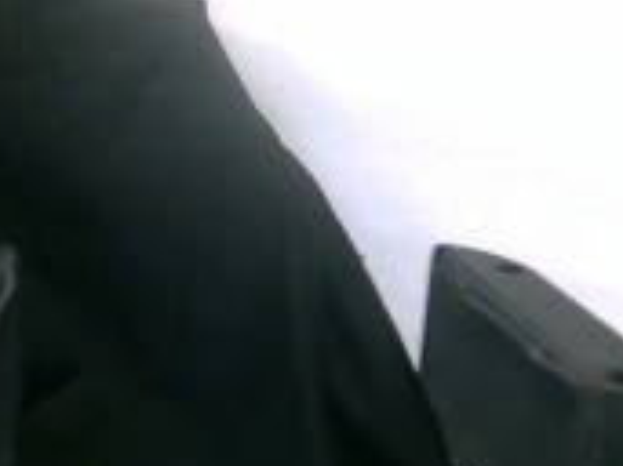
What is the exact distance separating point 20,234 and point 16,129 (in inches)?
0.77

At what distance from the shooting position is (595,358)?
0.081 metres

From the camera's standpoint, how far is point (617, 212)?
155 millimetres

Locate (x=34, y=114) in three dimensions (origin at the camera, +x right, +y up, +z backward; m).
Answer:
(-0.050, 0.022, -0.137)

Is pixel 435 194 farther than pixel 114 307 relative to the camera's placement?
Yes

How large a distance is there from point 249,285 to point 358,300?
1.6cm

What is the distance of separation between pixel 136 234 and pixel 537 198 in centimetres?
7.5

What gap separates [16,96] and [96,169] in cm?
2.4

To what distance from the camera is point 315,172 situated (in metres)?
0.154

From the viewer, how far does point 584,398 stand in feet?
0.250

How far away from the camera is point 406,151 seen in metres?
0.159

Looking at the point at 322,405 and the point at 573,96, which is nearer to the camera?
the point at 322,405

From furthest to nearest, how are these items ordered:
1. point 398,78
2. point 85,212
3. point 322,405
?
1. point 398,78
2. point 85,212
3. point 322,405

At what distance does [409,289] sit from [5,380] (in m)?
0.076

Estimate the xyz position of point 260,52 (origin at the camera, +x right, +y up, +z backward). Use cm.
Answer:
(-1.1, 3.8, -17.0)

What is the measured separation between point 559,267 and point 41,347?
9.0cm

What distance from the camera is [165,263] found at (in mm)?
121

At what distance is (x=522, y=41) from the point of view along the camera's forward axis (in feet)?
0.581

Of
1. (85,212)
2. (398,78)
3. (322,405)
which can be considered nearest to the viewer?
(322,405)

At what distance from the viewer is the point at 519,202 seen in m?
0.154

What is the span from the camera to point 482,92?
0.553 ft

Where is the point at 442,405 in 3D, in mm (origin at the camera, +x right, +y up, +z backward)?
(15, -21, -102)
